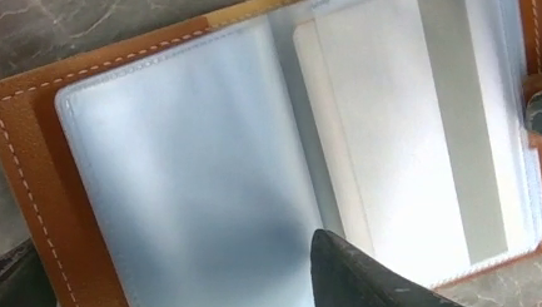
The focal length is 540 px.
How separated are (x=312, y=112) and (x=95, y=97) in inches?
2.26

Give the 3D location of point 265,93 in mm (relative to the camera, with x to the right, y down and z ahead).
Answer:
(-2, -15, 142)

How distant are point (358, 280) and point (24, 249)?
0.08 m

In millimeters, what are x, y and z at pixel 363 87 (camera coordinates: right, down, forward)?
(24, -18, 151)

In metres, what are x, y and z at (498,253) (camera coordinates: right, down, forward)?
(0.069, 0.031, 0.176)

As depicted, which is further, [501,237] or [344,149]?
[501,237]

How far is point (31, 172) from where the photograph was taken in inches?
4.85

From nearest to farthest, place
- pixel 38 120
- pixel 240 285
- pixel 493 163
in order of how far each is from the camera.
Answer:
pixel 38 120 < pixel 240 285 < pixel 493 163

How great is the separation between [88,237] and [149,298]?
22 millimetres

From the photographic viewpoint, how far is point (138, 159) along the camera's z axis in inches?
5.06

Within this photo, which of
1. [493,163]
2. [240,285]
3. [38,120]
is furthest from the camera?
[493,163]

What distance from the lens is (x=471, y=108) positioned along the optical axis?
16.3 centimetres

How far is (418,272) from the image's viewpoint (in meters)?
0.17

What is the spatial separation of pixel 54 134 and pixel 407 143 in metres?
0.10

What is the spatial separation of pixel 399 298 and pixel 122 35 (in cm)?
9.6

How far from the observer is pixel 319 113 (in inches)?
5.86

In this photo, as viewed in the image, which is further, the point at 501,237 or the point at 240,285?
the point at 501,237

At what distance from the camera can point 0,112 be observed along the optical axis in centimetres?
12.0

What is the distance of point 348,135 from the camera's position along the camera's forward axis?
0.15m

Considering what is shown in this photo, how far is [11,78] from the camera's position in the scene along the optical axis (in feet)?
0.40

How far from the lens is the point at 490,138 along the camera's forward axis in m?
0.17

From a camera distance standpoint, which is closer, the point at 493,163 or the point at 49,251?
the point at 49,251
